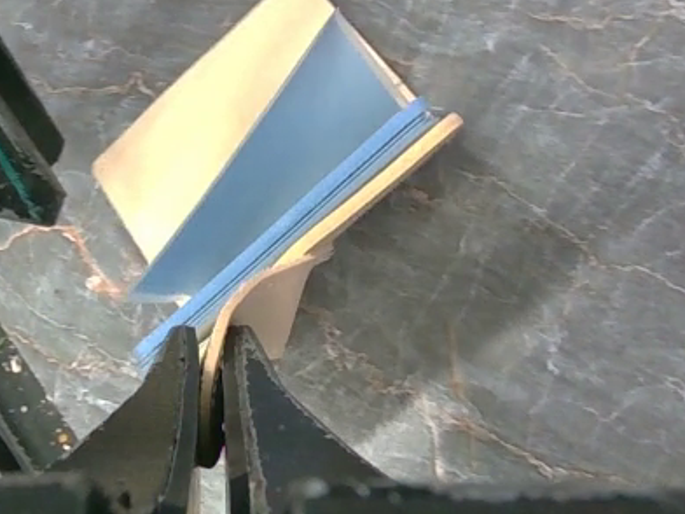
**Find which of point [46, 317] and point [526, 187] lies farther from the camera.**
point [46, 317]

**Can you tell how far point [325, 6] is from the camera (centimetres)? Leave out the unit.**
26.1

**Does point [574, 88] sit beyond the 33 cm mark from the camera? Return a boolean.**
False

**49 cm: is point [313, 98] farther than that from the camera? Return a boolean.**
False

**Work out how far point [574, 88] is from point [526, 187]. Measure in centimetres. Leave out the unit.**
3.2

